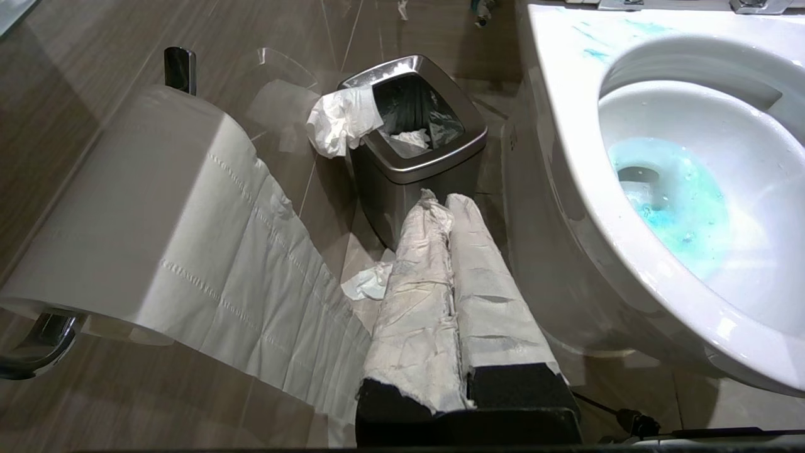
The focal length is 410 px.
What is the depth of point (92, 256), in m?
0.147
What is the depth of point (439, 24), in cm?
107.8
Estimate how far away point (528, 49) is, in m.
0.535
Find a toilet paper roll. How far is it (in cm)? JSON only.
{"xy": [144, 207], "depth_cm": 16.0}
